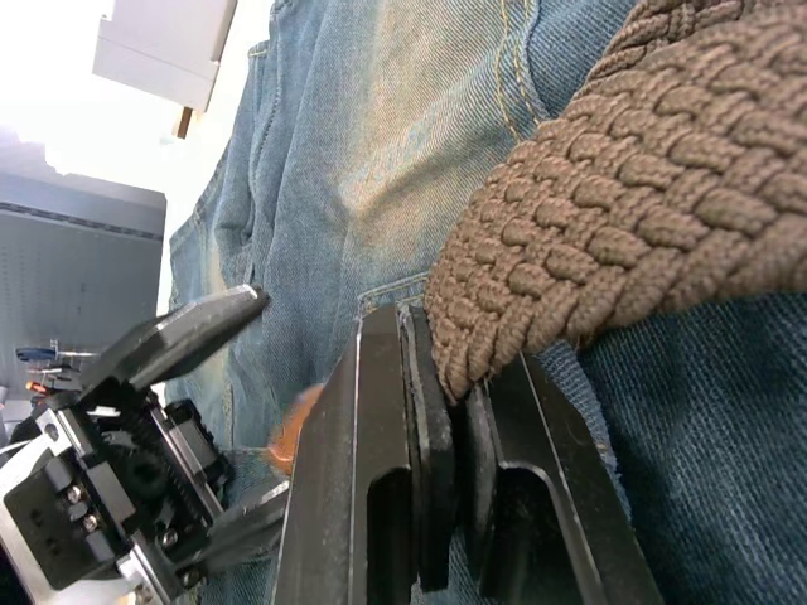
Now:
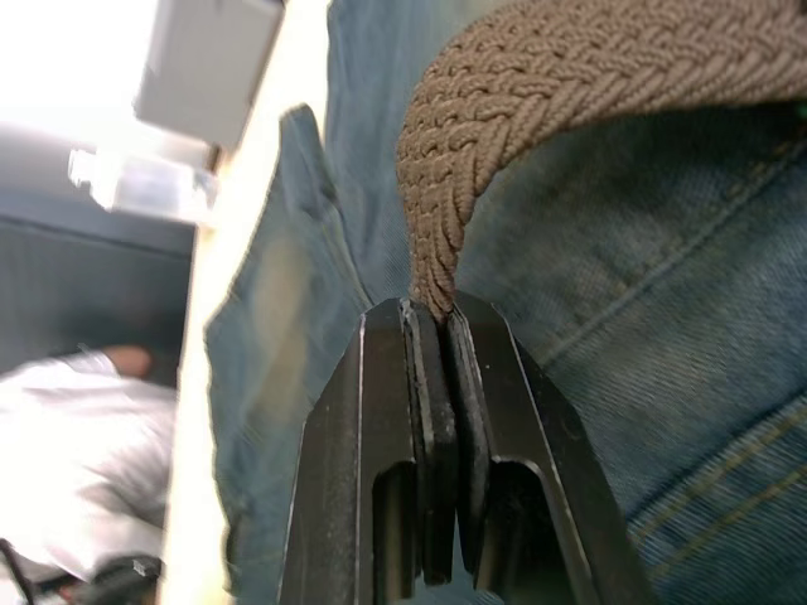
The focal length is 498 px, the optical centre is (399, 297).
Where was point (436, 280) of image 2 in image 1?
moved
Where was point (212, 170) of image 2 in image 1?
[180, 135]
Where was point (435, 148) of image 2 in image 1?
moved
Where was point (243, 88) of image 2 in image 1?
[209, 41]
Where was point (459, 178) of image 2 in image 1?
moved
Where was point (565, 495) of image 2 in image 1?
on the gripper
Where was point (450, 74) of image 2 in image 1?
moved
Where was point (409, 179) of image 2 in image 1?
moved
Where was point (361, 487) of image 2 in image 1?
on the gripper
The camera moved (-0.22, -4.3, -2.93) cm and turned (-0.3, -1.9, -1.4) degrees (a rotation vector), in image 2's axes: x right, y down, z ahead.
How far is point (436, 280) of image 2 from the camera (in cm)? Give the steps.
Same point in image 1: it moved, so can't triangulate
Depth ≈ 7.8 cm
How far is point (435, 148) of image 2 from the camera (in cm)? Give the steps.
Same point in image 1: it moved, so can't triangulate
Depth ≈ 7.4 cm
